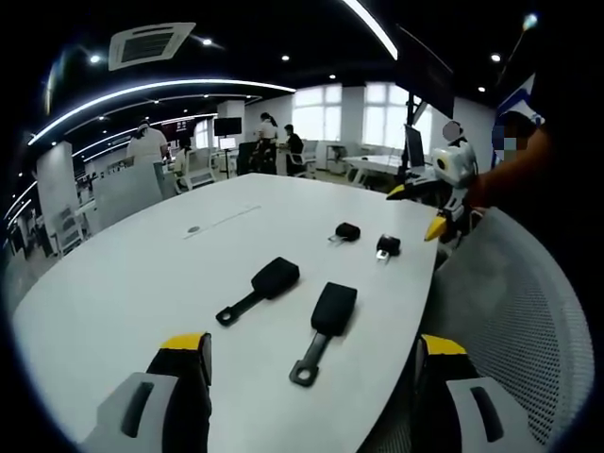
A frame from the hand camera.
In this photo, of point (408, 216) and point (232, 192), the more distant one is point (232, 192).
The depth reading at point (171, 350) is 65 mm.
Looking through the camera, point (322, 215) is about 592 mm away.
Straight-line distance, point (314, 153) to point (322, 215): 4426 mm.
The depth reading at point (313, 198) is 741 mm.
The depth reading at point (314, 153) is 4516 mm.
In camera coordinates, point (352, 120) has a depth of 4009 mm.
